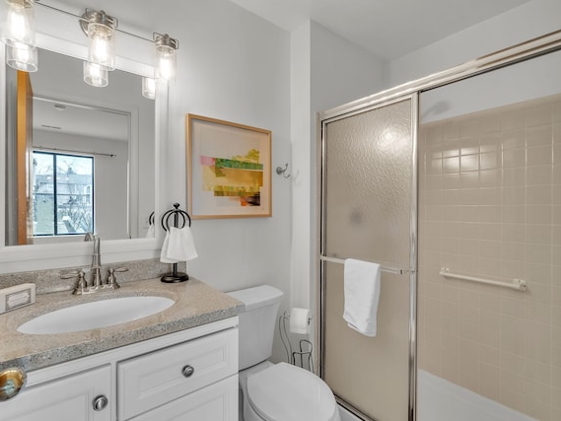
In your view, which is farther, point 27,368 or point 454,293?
point 454,293

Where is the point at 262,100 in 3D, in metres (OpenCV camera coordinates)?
(-0.12, -0.70, 1.89)

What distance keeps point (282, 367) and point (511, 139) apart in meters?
1.91

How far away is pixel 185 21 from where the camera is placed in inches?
61.4

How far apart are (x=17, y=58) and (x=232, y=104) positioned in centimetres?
96

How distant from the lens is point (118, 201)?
4.51 ft

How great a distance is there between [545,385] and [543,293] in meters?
0.52

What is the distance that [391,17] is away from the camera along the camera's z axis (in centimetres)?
192

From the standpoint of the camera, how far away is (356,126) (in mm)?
1787

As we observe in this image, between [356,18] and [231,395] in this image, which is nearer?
[231,395]

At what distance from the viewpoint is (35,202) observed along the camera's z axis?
117 centimetres

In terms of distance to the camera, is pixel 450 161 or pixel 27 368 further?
pixel 450 161

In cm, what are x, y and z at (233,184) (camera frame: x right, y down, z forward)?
(-28, -15, 173)

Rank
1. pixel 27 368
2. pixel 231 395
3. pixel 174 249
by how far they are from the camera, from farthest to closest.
pixel 174 249, pixel 231 395, pixel 27 368

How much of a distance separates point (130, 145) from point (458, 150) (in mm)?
2077

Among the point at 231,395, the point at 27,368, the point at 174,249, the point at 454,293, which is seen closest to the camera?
the point at 27,368

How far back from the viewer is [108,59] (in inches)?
50.3

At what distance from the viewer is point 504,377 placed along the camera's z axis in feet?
6.15

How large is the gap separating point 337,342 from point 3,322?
1652 millimetres

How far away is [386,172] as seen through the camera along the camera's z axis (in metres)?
1.61

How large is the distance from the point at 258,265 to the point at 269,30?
1517 mm

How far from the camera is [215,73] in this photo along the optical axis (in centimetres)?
167

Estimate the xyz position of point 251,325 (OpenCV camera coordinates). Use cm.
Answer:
(-15, 61, 157)
